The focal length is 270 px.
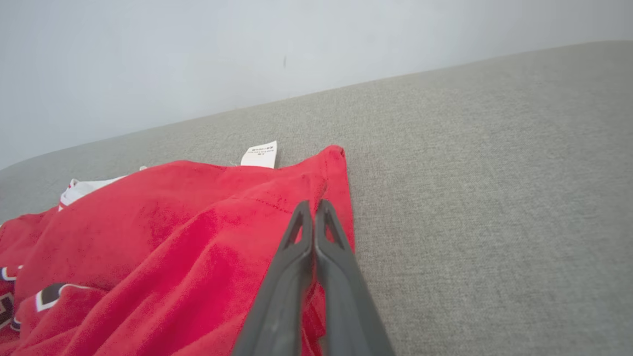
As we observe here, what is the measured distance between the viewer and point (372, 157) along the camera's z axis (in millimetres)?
204

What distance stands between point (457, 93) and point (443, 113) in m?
0.040

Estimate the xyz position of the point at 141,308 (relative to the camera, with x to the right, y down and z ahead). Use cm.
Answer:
(-7.9, 5.8, 11.6)

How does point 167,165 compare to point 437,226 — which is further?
point 167,165

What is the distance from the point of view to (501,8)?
39.6 cm

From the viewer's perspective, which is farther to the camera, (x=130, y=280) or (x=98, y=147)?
(x=98, y=147)

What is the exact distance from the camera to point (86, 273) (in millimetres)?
148

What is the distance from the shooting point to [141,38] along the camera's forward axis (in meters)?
0.460

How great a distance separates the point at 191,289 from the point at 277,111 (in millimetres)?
243

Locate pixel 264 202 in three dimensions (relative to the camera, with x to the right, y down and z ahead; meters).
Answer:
(-0.029, 0.014, 0.151)

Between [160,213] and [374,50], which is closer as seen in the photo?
[160,213]

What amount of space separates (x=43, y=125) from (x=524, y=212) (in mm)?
844

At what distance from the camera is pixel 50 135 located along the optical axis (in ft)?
1.962

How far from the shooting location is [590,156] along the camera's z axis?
0.159 meters

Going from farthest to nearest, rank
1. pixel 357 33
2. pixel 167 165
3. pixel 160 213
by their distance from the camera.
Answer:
pixel 357 33, pixel 167 165, pixel 160 213

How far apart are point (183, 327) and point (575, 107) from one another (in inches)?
11.65

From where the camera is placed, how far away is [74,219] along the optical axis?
163 millimetres

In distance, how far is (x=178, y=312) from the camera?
0.112m

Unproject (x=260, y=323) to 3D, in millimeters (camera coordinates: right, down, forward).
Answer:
(-13, 33, 59)

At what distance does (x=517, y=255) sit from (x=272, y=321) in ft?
0.423

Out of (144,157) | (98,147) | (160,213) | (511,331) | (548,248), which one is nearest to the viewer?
(511,331)

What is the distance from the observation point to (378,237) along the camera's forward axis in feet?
0.496

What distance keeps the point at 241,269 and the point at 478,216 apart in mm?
131
